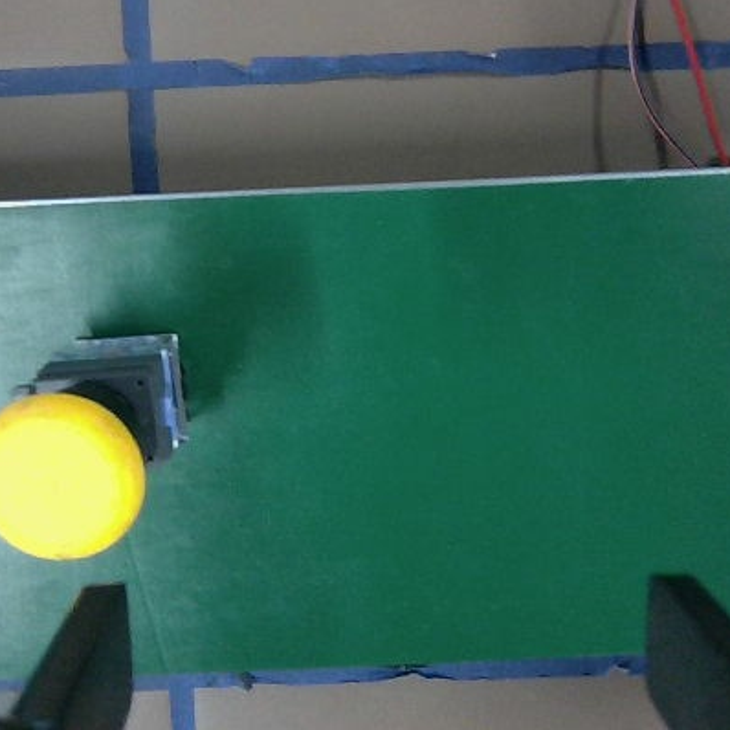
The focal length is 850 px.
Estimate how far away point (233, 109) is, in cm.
31.7
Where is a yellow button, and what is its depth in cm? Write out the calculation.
Position in the image: (55, 468)
Opposite edges: (57, 395), (57, 558)
Apparent span = 558 − 395 = 163 px
Physical span ≈ 4.0 cm
Depth = focal length × physical span ÷ apparent span = 850 × 4.0 ÷ 163 = 20.9 cm
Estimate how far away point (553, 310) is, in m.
0.25
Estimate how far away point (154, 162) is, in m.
0.32
